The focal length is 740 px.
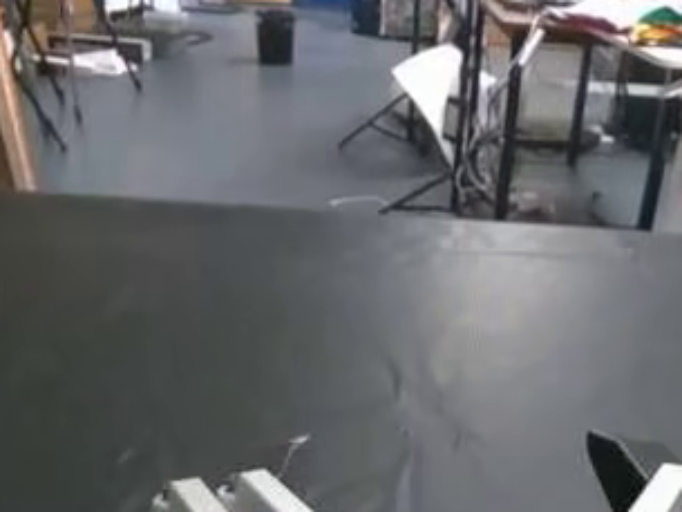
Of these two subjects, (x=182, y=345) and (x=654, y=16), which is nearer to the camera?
(x=182, y=345)

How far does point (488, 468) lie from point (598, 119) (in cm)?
380.9

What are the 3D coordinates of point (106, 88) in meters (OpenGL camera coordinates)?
(-1.338, 0.964, -4.428)

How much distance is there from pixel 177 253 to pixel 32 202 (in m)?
0.171

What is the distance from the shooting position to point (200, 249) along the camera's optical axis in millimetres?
577

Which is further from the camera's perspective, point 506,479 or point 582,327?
point 582,327

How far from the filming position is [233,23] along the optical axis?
6523 millimetres

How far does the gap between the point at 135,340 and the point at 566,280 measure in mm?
305

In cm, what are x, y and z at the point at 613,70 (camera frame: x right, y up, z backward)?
(147.6, 100.2, -386.3)

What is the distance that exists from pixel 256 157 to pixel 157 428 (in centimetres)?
303.6

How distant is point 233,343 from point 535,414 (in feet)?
0.614

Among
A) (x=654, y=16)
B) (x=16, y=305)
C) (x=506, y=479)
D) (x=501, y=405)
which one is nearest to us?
(x=506, y=479)

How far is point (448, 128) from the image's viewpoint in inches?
130.47

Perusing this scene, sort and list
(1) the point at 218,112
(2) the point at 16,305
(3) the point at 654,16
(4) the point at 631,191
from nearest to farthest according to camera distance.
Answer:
(2) the point at 16,305 < (3) the point at 654,16 < (4) the point at 631,191 < (1) the point at 218,112

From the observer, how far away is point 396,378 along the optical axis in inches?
16.81

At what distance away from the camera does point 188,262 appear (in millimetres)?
557

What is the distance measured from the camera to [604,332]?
47.4cm

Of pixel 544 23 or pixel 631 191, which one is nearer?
pixel 544 23

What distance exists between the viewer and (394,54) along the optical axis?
559.1cm

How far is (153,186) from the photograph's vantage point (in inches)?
118.49

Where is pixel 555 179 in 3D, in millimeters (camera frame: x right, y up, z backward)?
(938, 330, -3135)

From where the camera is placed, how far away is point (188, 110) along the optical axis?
4.056 meters

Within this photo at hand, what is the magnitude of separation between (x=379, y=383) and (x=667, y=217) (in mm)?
1456
